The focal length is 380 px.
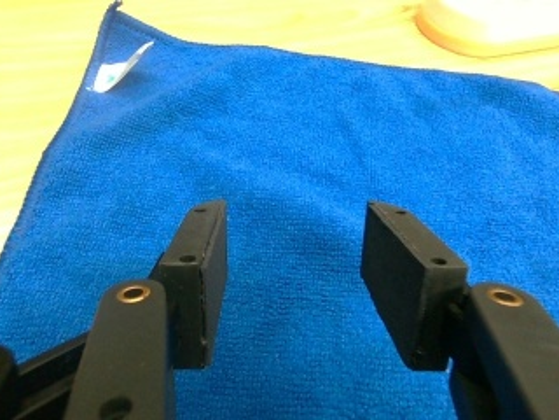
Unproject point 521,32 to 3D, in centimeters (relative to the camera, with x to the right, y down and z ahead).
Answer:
(16.6, -12.2, 26.8)

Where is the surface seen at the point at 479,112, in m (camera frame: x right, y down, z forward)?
(0.115, -0.056, 0.224)

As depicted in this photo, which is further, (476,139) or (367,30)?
(367,30)

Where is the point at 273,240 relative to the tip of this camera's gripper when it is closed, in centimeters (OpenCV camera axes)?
(-0.7, 0.5, 4.1)

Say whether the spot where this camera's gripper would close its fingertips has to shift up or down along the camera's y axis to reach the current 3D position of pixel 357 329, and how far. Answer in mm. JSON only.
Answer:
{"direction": "down", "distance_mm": 36}

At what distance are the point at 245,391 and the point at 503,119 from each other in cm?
20.6

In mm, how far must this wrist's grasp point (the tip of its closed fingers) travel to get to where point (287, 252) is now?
40

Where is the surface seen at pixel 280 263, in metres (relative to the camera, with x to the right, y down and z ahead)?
(0.000, 0.021, 0.150)

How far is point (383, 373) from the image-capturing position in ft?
0.436

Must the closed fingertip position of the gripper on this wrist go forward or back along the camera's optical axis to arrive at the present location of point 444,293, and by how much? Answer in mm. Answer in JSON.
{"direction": "back", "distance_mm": 39}

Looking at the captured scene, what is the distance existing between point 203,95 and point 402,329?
15.4 centimetres

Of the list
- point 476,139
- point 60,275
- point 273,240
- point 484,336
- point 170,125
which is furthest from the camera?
point 476,139

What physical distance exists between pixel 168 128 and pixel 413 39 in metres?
0.190

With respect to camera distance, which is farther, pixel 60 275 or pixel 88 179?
pixel 88 179

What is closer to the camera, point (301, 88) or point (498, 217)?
point (498, 217)

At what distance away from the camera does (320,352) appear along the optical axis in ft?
0.439

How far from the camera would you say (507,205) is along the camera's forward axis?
0.186 metres

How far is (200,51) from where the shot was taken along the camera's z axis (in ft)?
0.714

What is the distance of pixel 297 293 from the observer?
144mm

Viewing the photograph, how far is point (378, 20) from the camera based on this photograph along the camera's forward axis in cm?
27.8

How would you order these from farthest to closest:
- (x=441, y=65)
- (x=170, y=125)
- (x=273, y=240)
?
1. (x=441, y=65)
2. (x=170, y=125)
3. (x=273, y=240)

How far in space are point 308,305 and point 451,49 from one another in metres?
0.218

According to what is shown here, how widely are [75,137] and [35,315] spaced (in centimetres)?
8.1

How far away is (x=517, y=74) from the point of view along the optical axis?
0.864 ft

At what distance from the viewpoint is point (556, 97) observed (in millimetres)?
240

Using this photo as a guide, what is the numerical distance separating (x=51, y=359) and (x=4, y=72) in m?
0.188

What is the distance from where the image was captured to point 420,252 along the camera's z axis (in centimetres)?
7.9
